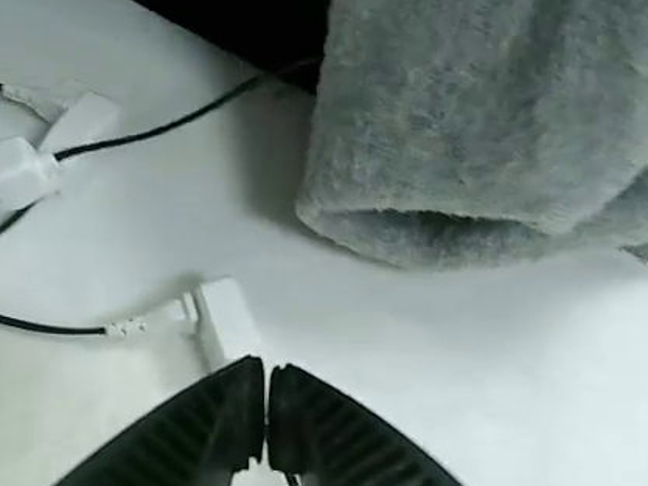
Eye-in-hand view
Prompt: Which one is less deep in the scene, pixel column 440, row 48 or pixel column 268, row 246? Answer in a sentence.
Response: Of pixel column 440, row 48 and pixel column 268, row 246, nearest the camera position is pixel column 440, row 48.

Prompt: So which is further, pixel column 330, row 281 or pixel column 120, row 426? Answer in a sentence.
Response: Between pixel column 330, row 281 and pixel column 120, row 426, the object deeper in the scene is pixel column 330, row 281.

Prompt: Give the depth of pixel column 634, row 320 relative to the camera. A rough figure will do. Answer in a sentence.
Response: From the viewpoint of this photo, pixel column 634, row 320 is 410mm away.

Prompt: Work out how far pixel column 617, row 323 is from the camera's viewpoint. A rough figure will do. Answer in a sentence.
Response: The camera sees pixel column 617, row 323 at a depth of 405mm.

Prompt: What's the spatial distance between pixel column 505, row 30 and pixel column 120, row 426? A rough figure will do. Answer in a sentence.
Response: The distance from pixel column 505, row 30 to pixel column 120, row 426 is 216mm.

Prompt: i need the depth for pixel column 505, row 30
A rough figure will do. Answer in a sentence.
Response: Relative to the camera, pixel column 505, row 30 sits at a depth of 256mm.

Prompt: Report the point-to-point distance between pixel column 634, row 320 and pixel column 330, row 281. A rough figure will do. Answer in a sentence.
Response: The vector from pixel column 634, row 320 to pixel column 330, row 281 has a length of 181mm.

Prompt: How far from pixel column 440, row 48 is pixel column 268, row 246? A rough figure will do. Answer in a sentence.
Response: A string stretched from pixel column 268, row 246 to pixel column 440, row 48 would measure 142mm.

